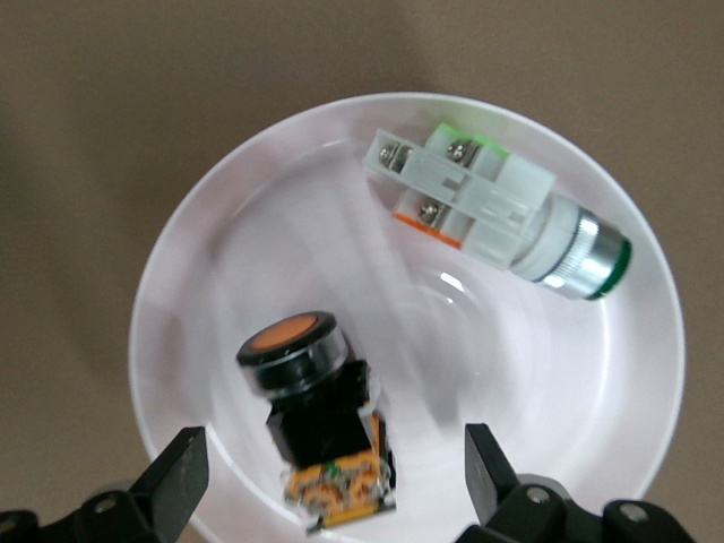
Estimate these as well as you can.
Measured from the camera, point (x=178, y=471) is 12.7 centimeters away.
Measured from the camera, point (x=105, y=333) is 16.6 centimeters away.
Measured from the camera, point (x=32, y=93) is 15.1 centimeters away.
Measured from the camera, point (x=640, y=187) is 15.1 centimeters away.
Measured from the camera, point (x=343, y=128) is 13.7 centimeters away.
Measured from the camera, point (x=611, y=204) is 13.3 centimeters away.
